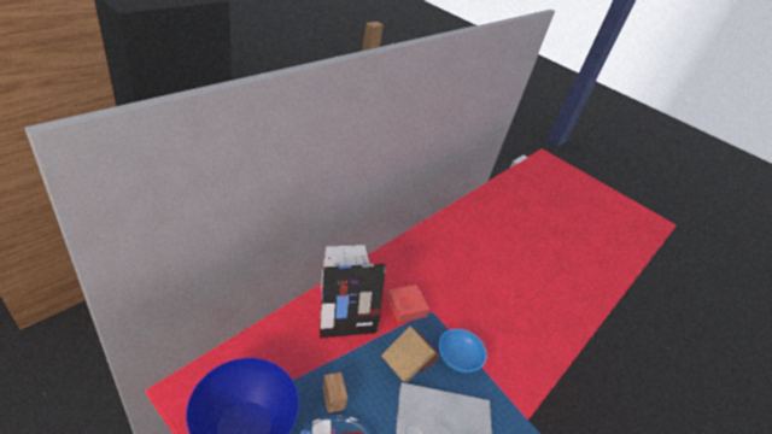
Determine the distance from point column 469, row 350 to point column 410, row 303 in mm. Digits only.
175
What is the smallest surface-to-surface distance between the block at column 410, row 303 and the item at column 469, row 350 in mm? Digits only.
70
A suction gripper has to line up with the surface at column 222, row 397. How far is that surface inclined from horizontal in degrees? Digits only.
51
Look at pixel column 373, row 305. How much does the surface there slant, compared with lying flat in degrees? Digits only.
73
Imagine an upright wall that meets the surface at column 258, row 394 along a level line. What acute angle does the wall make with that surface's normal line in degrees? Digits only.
49
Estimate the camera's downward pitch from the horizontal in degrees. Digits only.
40
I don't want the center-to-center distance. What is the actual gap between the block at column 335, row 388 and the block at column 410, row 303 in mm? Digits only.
215
